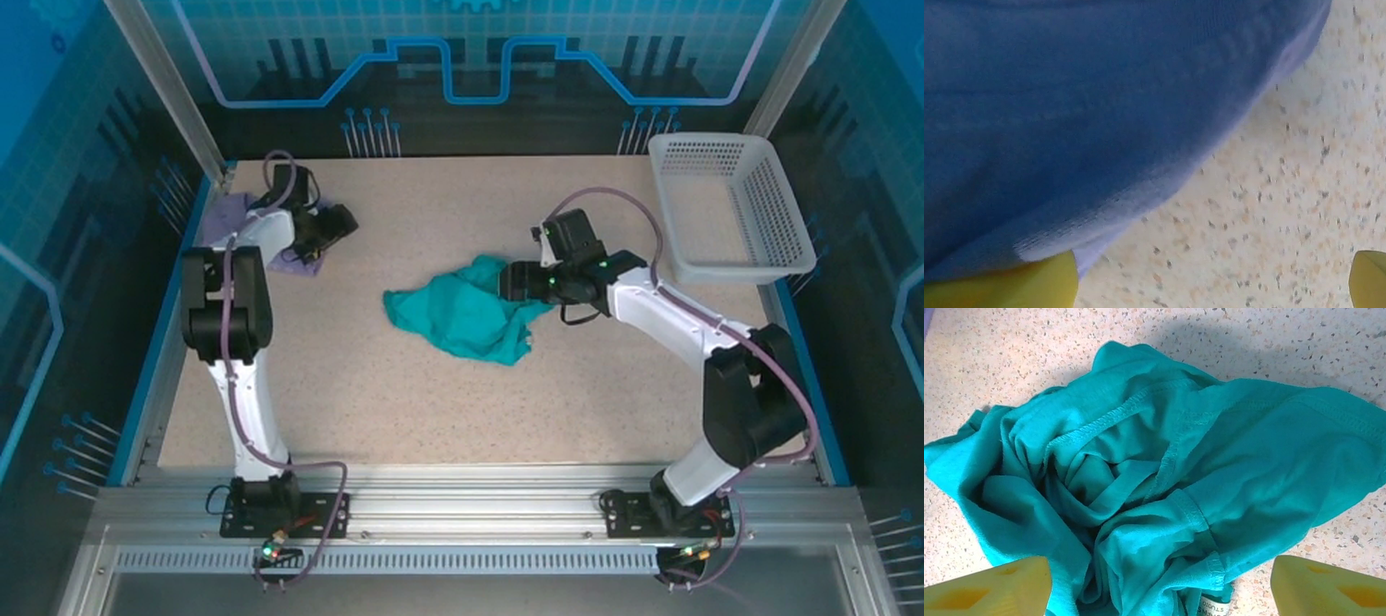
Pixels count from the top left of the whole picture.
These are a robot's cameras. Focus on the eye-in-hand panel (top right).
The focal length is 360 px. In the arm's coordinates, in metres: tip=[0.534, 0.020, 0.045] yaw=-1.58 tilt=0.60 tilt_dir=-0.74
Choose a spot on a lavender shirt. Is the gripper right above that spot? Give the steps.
Lavender shirt: at (1078, 71)
Where the gripper would land: (1177, 236)
Gap right in the picture ≈ -0.030 m
Gap up in the picture ≈ 0.052 m
Picture right, in the arm's axes = (cos(yaw), sin(yaw)) = (cos(-1.58), sin(-1.58)) = (-0.009, -1.000)
Picture up, in the arm's axes = (-sin(yaw), cos(yaw)) = (1.000, -0.009)
Move = gap right × picture right + gap up × picture up = -0.030 × (-0.009, -1.000) + 0.052 × (1.000, -0.009) = (0.052, 0.030) m
Target = tip + move = (0.534, 0.020) + (0.052, 0.030) = (0.586, 0.050) m
Distance to move = √(0.052² + 0.030²) = 0.060 m
Lined up (within 0.02 m)? 0.060 ≥ 0.02, so no
